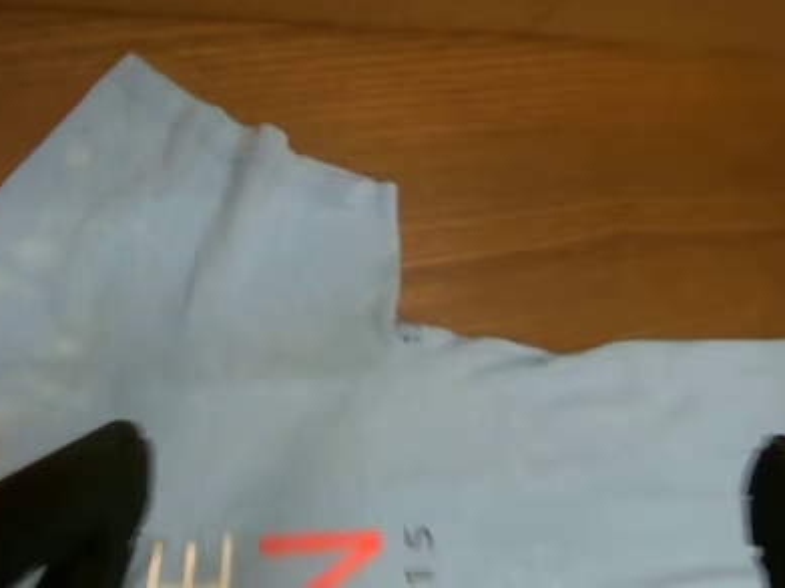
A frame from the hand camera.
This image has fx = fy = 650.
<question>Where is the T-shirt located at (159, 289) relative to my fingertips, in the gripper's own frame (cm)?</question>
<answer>left by 13.9 cm; down by 8.8 cm; forward by 19.1 cm</answer>
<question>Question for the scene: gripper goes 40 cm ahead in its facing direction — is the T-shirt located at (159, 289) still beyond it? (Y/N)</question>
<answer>N</answer>
